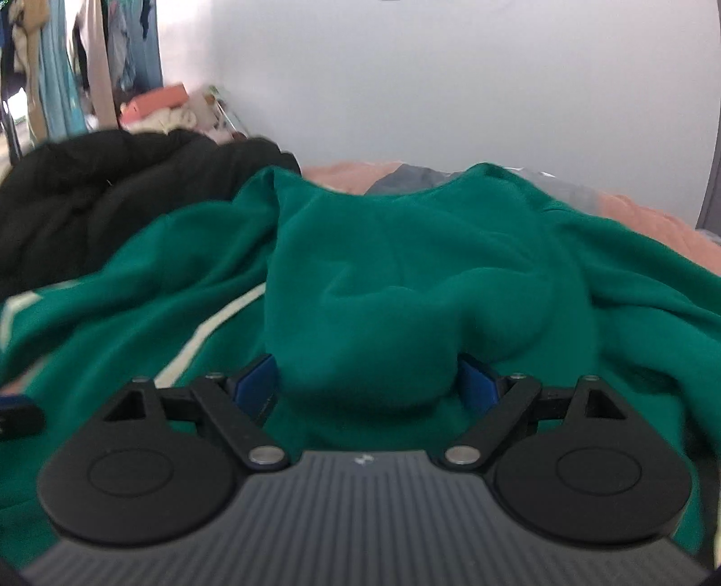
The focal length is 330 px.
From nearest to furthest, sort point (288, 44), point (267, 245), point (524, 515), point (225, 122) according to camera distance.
point (524, 515) < point (267, 245) < point (288, 44) < point (225, 122)

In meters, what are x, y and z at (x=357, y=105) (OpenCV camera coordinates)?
(-0.037, -0.778, 1.327)

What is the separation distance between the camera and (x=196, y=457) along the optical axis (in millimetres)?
51

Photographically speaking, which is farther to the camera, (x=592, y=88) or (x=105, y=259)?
(x=592, y=88)

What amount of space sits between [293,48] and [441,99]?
0.734m

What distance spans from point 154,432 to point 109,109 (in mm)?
1502

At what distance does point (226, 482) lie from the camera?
0.153 ft

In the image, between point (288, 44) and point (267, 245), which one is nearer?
point (267, 245)

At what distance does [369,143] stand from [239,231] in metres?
1.253

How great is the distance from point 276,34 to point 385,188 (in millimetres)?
1426

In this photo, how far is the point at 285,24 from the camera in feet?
3.875

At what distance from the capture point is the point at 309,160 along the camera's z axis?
5.101 ft

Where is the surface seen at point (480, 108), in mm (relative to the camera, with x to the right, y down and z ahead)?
(463, -696, 1156)

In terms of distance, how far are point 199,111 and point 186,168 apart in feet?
4.764

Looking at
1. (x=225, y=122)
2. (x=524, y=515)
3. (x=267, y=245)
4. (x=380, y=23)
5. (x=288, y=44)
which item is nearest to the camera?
(x=524, y=515)

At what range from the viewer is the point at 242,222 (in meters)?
0.307

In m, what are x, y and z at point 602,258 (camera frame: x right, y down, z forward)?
(0.179, -0.018, 0.206)

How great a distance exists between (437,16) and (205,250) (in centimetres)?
132.2

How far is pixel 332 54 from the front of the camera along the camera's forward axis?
122.1 cm

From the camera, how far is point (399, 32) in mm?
1080

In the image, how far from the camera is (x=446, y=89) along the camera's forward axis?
116.2 cm

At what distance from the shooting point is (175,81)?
1.512 m

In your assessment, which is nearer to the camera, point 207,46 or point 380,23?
point 380,23
